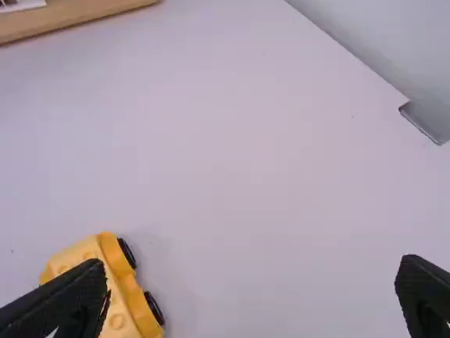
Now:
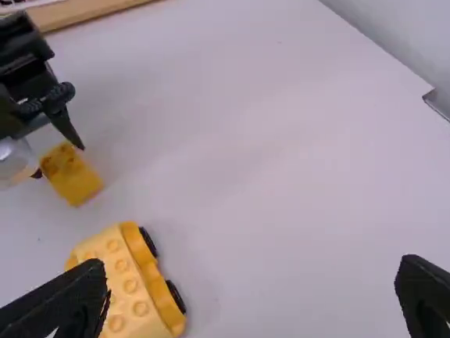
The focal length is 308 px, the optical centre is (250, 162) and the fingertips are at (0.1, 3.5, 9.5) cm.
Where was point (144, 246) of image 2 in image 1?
[122, 257]
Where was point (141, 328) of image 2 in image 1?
out of view
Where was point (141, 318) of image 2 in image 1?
[118, 331]
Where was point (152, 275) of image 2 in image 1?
[130, 286]
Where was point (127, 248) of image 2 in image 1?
[105, 260]
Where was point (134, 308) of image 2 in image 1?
[111, 321]
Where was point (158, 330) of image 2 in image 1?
out of view
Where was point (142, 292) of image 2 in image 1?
[120, 304]
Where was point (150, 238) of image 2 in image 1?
[129, 249]
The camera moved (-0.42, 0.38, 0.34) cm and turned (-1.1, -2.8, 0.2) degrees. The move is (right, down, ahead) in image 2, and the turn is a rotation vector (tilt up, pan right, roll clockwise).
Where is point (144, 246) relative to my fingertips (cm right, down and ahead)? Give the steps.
Same point in image 1: (122, 257)
Lens distortion: small
Corrected for the turn = (122, 257) rotated by (1.1, 2.8, -0.2) degrees = (140, 249)
Parallax in x = 140 − 144 = -4 px, too small to triangulate
Depth by eye ≈ 22.6 cm
Right of the camera = (x − centre x) × depth ÷ focal length = (144 − 250) × 22.6 ÷ 308 = -7.8 cm
Down from the camera = (y − centre y) × depth ÷ focal length = (246 − 162) × 22.6 ÷ 308 = 6.2 cm
From the fingertips = (right, down, depth) − fingertips = (-7.8, 6.2, 22.6) − (0.1, 3.5, 9.5) = (-7.9, 2.7, 13.1) cm
Between the fingers? no
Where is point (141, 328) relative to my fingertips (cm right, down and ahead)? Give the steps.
Same point in image 1: out of view, so can't triangulate
Depth by eye ≈ 19.6 cm
Right of the camera ≈ -7.0 cm
Down from the camera ≈ 10.7 cm
From the fingertips = (right, down, depth) − fingertips = (-7.0, 10.7, 19.6) − (0.1, 3.5, 9.5) = (-7.1, 7.2, 10.1) cm
Between the fingers? no
